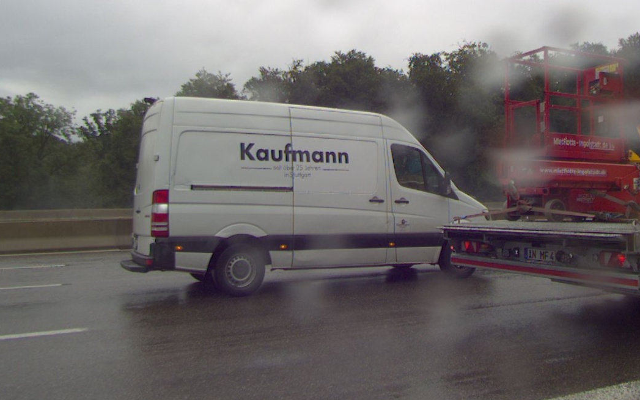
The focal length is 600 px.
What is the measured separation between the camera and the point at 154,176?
7714mm

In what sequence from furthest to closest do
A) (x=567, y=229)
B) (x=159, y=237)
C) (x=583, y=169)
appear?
(x=159, y=237), (x=583, y=169), (x=567, y=229)

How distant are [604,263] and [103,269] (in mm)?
5672

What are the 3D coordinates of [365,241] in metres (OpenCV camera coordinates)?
(0.66, 0.59, 8.90)

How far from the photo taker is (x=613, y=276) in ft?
15.5

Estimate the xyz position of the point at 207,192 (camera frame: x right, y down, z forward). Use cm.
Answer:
(-147, -11, 795)

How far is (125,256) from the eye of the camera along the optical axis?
7.67 m

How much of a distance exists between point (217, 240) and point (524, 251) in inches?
155

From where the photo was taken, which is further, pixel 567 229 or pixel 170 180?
pixel 170 180

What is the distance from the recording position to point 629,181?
6.49 metres

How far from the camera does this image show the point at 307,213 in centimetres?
851

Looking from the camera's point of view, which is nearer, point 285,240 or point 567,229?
point 567,229

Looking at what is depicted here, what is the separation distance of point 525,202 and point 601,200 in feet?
2.66

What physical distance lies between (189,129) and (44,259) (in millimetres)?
10982

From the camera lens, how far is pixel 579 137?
268 inches

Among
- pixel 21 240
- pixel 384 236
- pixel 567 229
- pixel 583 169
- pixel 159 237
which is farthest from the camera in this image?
pixel 21 240

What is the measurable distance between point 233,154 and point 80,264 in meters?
10.9

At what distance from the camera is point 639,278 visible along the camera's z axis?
6.67 meters

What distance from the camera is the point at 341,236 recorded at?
28.6 feet

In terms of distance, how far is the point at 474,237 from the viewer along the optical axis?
628cm

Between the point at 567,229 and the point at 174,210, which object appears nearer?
the point at 567,229

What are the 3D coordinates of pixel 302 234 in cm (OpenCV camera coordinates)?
(-25, 46, 845)

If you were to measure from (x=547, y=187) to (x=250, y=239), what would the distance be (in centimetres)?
383
